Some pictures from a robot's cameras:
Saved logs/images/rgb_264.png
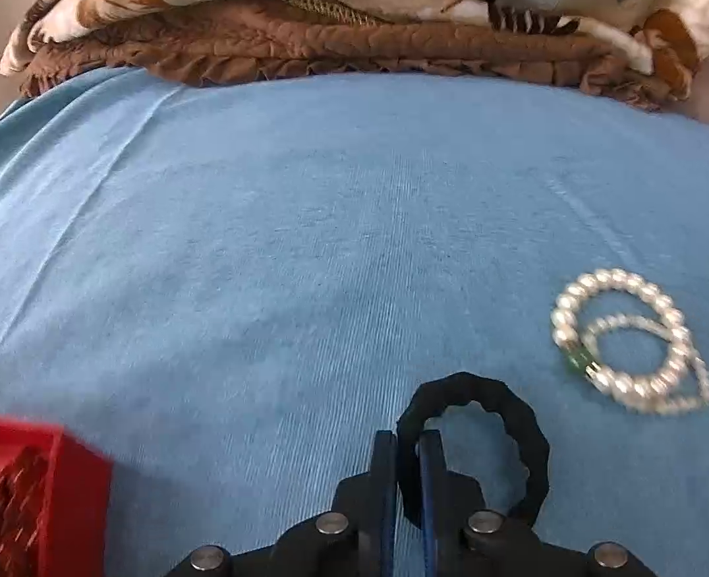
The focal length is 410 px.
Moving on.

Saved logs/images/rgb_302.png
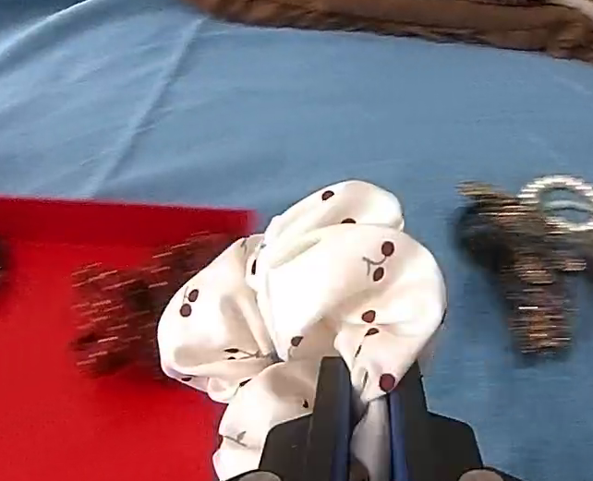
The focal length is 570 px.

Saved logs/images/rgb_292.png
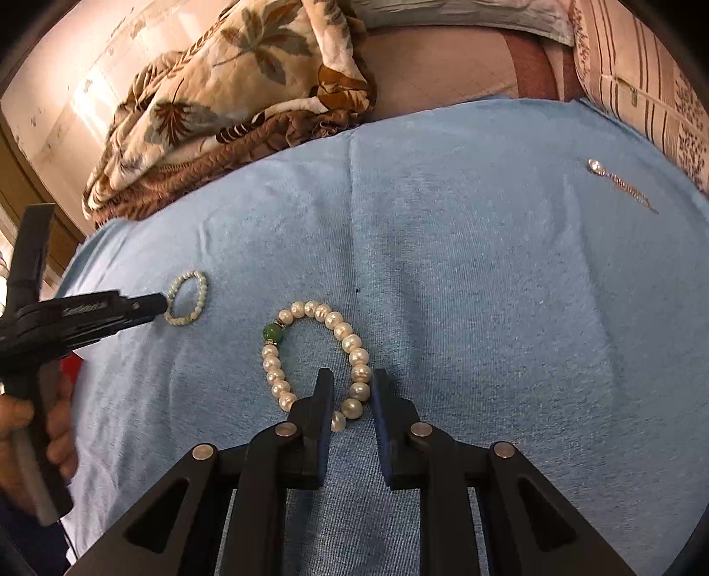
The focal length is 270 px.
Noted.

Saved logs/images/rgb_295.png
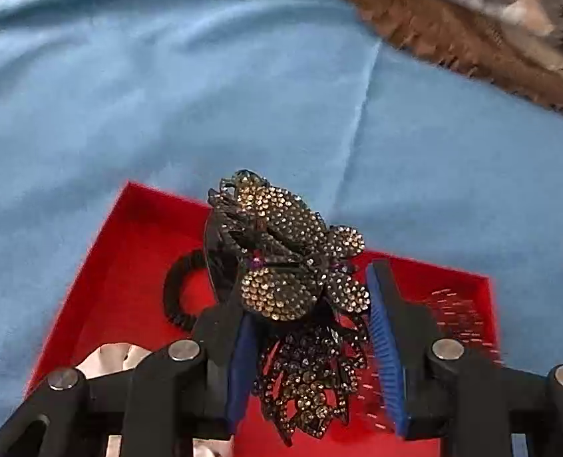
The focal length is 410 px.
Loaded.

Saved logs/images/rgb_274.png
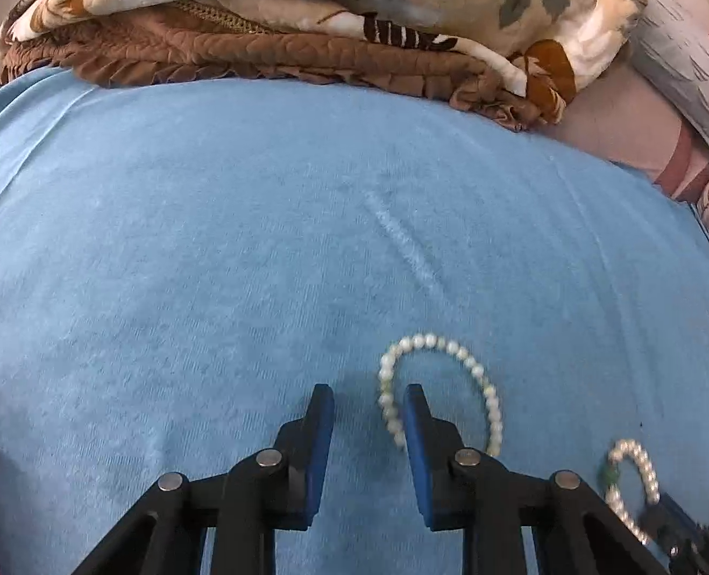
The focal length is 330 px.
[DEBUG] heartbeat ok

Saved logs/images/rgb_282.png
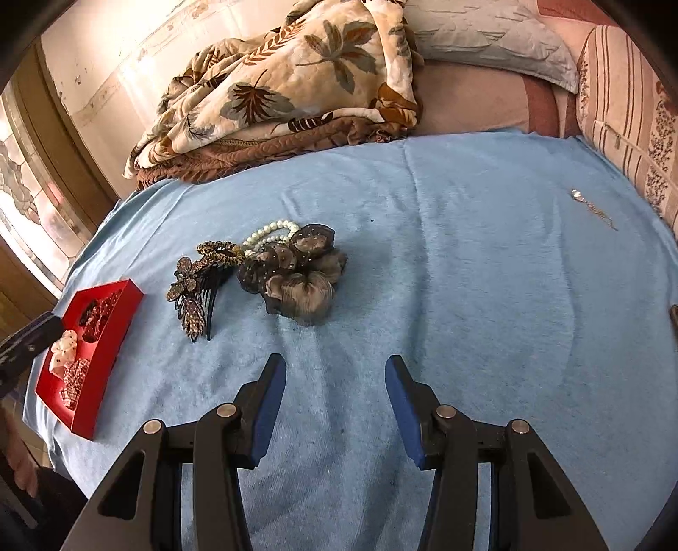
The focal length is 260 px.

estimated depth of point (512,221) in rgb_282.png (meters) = 0.224
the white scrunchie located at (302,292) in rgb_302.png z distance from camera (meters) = 0.120
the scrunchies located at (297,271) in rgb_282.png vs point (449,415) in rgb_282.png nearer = point (449,415) in rgb_282.png
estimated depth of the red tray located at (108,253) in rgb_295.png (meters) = 0.221
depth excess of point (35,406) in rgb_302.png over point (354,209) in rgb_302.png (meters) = 0.110
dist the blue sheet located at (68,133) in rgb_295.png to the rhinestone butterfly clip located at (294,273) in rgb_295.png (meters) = 0.258
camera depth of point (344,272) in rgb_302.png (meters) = 0.118
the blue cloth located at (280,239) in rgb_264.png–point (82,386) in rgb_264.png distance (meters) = 0.118
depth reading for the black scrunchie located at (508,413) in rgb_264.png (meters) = 0.128
